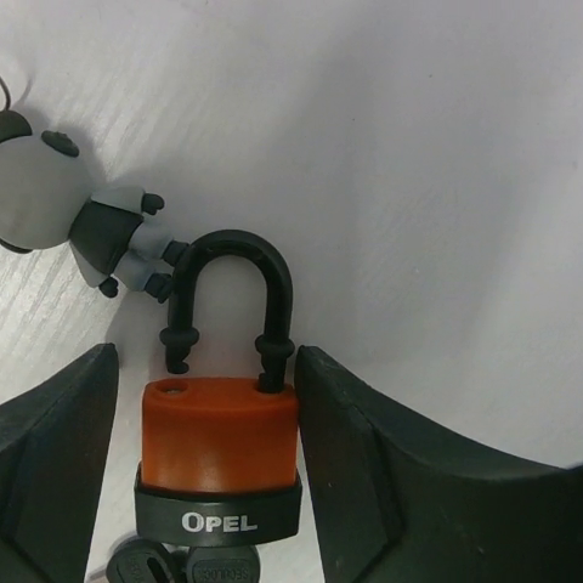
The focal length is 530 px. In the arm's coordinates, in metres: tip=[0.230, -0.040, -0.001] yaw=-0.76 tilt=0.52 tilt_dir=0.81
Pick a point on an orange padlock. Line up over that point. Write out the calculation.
Orange padlock: at (216, 479)
Spot straight below the gripper: (204, 354)
Offset right in the picture: about 0.004 m
Offset up in the picture: about -0.021 m
Picture right, in the arm's axes = (cos(yaw), sin(yaw)) = (cos(-0.76), sin(-0.76)) = (0.725, -0.689)
Picture up, in the arm's axes = (-sin(yaw), cos(yaw)) = (0.689, 0.725)
Move = offset right * picture right + offset up * picture up = 0.004 * (0.725, -0.689) + (-0.021) * (0.689, 0.725) = (-0.012, -0.018) m
Goal = tip + move = (0.230, -0.040) + (-0.012, -0.018) = (0.218, -0.058) m
Length of the move = sqrt((-0.012)^2 + (-0.018)^2) = 0.022 m
Lined up already (within 0.02 m)? 0.022 >= 0.02, so no
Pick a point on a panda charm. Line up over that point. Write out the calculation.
Panda charm: at (30, 197)
Spot straight below the gripper: (204, 354)
Offset right in the picture: about -0.040 m
Offset up in the picture: about 0.046 m
Picture right, in the arm's axes = (cos(yaw), sin(yaw)) = (cos(-0.76), sin(-0.76)) = (0.725, -0.689)
Picture up, in the arm's axes = (-sin(yaw), cos(yaw)) = (0.689, 0.725)
Move = offset right * picture right + offset up * picture up = -0.040 * (0.725, -0.689) + 0.046 * (0.689, 0.725) = (0.003, 0.061) m
Goal = tip + move = (0.230, -0.040) + (0.003, 0.061) = (0.233, 0.021) m
Length of the move = sqrt(0.003^2 + 0.061^2) = 0.061 m
Lined up already (within 0.02 m)? 0.061 >= 0.02, so no
